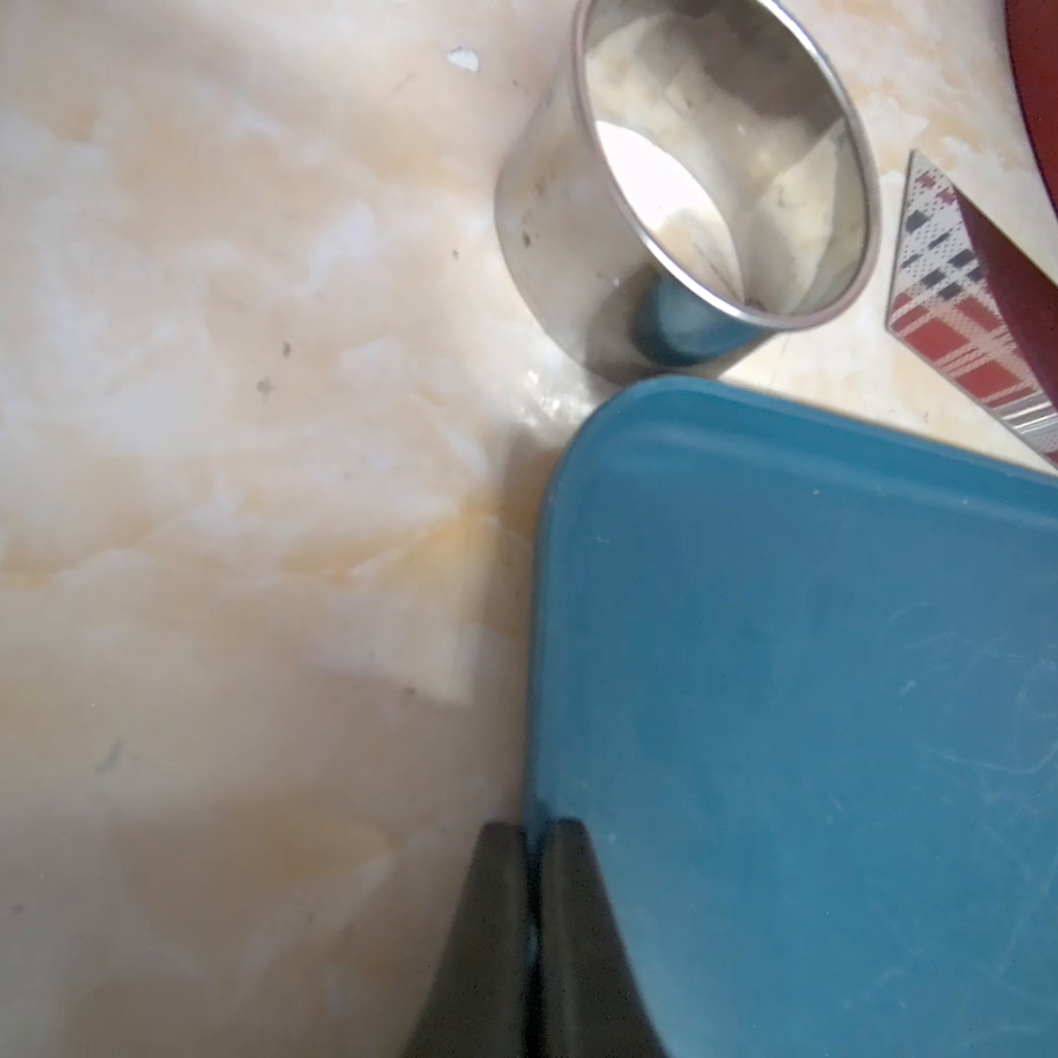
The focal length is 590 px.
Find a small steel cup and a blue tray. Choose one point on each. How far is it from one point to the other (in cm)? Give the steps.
Small steel cup: pixel (684, 200), depth ≈ 14.8 cm
Blue tray: pixel (907, 681), depth ≈ 13.6 cm
Offset in the image plane ≈ 11.9 cm
Depth offset = 14.8 - 13.6 = 1.2 cm
Distance = √(offset in the image plane² + depth offset²) = √(11.9² + 1.2²) = 12.0 cm
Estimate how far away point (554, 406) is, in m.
0.122
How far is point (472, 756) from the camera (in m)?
0.103
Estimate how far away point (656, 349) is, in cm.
11.6
